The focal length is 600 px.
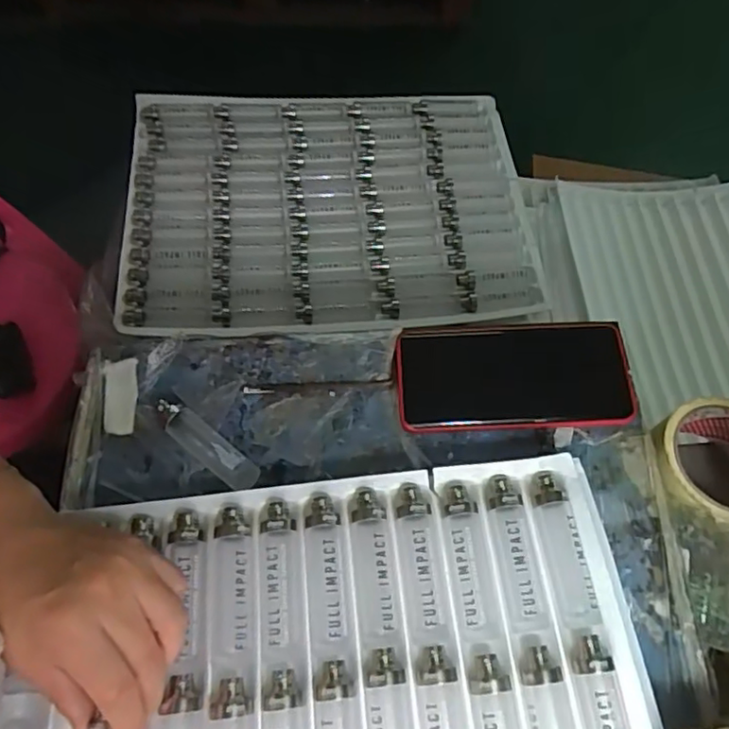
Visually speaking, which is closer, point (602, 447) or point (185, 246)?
point (602, 447)

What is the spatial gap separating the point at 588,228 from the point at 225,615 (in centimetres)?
72.9

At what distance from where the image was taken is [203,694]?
1.057ft

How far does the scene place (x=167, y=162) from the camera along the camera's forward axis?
717 mm

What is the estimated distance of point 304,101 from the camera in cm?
76.9

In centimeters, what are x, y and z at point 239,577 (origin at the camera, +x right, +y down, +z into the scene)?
(-6.9, 11.8, 33.8)

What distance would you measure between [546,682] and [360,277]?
447mm

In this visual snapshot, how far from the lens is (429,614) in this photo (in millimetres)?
325

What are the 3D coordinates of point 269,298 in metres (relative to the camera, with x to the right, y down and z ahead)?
(-0.100, -0.070, 0.639)

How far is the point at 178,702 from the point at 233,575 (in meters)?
0.07

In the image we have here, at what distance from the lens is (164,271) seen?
64.2 cm

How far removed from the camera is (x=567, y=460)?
36.5 cm

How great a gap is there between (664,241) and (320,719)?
80.5 centimetres

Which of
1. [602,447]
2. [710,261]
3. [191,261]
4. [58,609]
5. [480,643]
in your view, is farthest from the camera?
[710,261]

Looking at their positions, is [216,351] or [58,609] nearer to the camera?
[58,609]

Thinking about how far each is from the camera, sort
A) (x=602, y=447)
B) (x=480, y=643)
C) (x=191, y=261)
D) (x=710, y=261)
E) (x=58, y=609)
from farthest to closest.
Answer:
1. (x=710, y=261)
2. (x=191, y=261)
3. (x=602, y=447)
4. (x=480, y=643)
5. (x=58, y=609)

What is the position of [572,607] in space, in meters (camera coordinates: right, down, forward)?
(0.116, 0.135, 0.332)

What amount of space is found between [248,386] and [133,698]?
0.20 m

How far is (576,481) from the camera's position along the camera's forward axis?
1.192 ft

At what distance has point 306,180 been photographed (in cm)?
71.6

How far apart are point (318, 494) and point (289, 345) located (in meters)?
0.12

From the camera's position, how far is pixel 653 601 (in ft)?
1.19

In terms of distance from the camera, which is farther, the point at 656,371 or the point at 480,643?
the point at 656,371
